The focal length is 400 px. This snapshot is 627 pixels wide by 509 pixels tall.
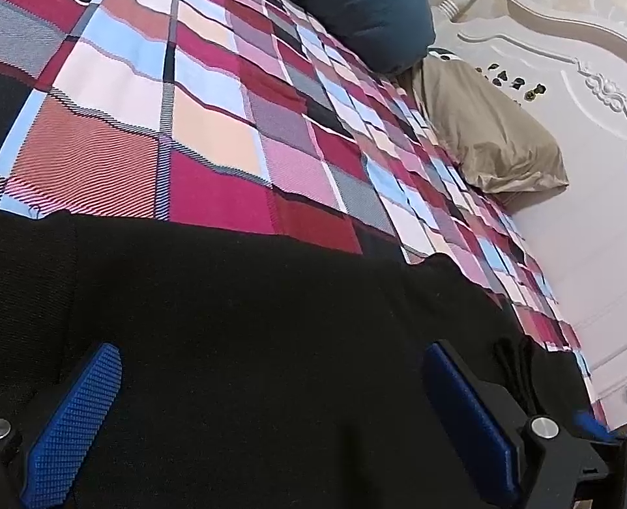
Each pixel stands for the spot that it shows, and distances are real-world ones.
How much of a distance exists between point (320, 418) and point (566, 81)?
121.7 cm

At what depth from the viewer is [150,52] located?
0.762ft

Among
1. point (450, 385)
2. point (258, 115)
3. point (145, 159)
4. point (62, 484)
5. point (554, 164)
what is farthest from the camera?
point (554, 164)

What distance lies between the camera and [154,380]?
0.12 meters

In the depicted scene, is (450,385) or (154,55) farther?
(154,55)

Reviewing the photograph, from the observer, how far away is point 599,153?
819 mm

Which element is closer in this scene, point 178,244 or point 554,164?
point 178,244

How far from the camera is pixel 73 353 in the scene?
96 millimetres

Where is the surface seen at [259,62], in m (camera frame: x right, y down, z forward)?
(-0.052, -0.193, 0.367)

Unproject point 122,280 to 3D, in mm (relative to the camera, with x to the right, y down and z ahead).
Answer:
(-59, 9, 115)

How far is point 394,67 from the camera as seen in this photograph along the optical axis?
33.07 inches

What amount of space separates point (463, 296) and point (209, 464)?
0.25 meters

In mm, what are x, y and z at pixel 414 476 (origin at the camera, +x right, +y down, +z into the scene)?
(48, 101, 158)

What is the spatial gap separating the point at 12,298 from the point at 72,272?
2.1cm

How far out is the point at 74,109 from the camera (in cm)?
15.3

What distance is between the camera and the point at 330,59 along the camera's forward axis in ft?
2.03

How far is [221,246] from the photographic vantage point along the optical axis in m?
0.15

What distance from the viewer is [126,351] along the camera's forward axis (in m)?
0.11

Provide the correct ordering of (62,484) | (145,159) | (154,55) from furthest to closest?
1. (154,55)
2. (145,159)
3. (62,484)

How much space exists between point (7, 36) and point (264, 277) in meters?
0.18

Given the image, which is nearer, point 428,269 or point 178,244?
point 178,244

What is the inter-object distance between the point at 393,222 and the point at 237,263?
22.7cm

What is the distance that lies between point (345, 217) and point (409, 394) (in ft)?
0.46
